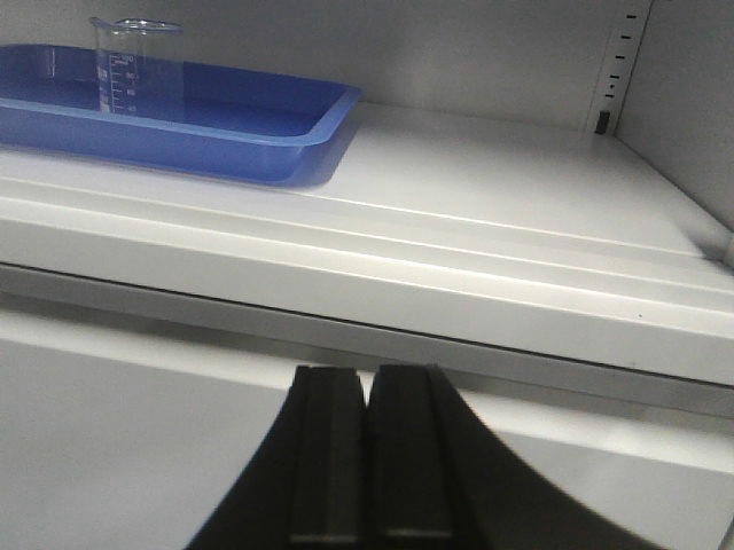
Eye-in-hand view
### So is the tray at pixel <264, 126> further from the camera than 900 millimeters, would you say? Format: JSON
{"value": false}

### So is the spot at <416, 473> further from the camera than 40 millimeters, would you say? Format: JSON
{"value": true}

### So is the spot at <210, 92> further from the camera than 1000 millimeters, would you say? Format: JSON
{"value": false}

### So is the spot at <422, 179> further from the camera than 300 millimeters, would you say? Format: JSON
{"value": true}

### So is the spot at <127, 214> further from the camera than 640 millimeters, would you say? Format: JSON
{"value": false}

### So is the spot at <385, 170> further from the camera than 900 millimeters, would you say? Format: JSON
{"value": false}

